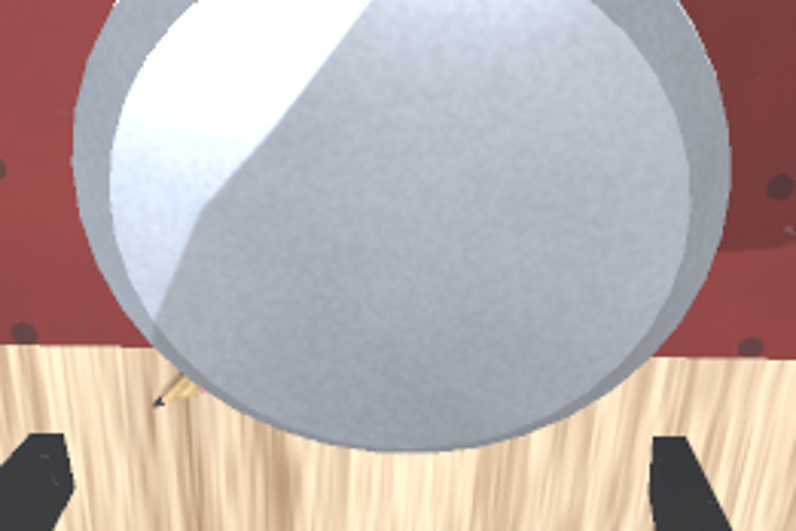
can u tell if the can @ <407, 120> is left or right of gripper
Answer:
right
